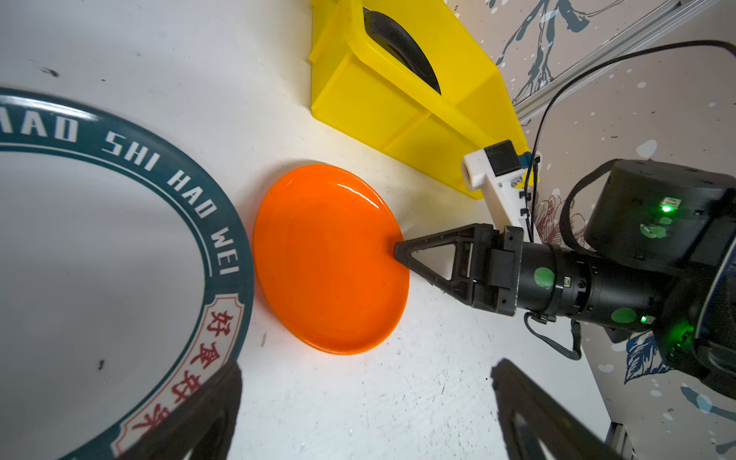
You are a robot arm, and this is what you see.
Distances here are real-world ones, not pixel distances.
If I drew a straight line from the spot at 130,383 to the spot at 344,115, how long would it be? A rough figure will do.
25 cm
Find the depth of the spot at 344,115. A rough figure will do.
27 cm
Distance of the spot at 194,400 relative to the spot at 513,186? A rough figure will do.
26 cm
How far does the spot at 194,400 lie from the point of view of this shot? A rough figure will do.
7 cm
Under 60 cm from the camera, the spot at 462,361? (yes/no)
Yes
